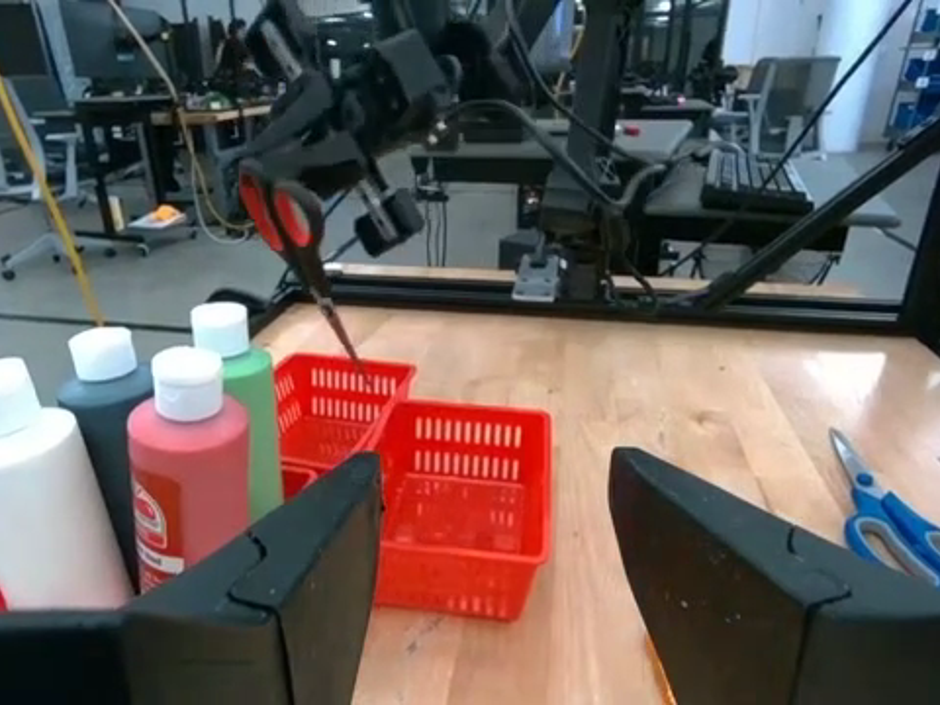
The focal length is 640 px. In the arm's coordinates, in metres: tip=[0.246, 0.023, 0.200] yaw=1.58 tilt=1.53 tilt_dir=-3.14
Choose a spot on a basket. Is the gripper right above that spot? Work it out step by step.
Basket: at (353, 400)
Where the gripper would land: below the image
Offset right in the image: about -0.077 m
Offset up in the image: about 0.375 m
Image right, in the arm's axes = (cos(yaw), sin(yaw)) = (cos(1.58), sin(1.58)) = (-0.009, 1.000)
Image up, in the arm's axes = (-sin(yaw), cos(yaw)) = (-1.000, -0.009)
Move = offset right * image right + offset up * image up = -0.077 * (-0.009, 1.000) + 0.375 * (-1.000, -0.009) = (-0.374, -0.080) m
Goal = tip + move = (0.246, 0.023) + (-0.374, -0.080) = (-0.128, -0.057) m
Distance to move = sqrt((-0.374)^2 + (-0.080)^2) = 0.382 m
Lined up (within 0.02 m)? 0.382 >= 0.02, so no
